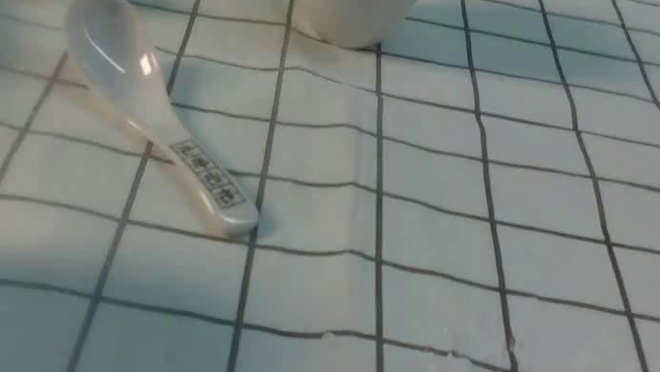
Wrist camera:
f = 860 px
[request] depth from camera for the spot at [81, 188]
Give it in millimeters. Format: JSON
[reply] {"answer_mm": 322}
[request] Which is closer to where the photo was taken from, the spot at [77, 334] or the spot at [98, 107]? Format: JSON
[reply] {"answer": "spot at [77, 334]"}
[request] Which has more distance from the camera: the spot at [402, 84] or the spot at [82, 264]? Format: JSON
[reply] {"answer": "spot at [402, 84]"}
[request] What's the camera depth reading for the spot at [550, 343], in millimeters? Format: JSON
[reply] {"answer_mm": 308}
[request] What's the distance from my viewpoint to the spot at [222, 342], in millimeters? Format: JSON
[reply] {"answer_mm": 278}
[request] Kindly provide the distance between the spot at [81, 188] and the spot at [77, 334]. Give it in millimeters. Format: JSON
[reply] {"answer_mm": 71}
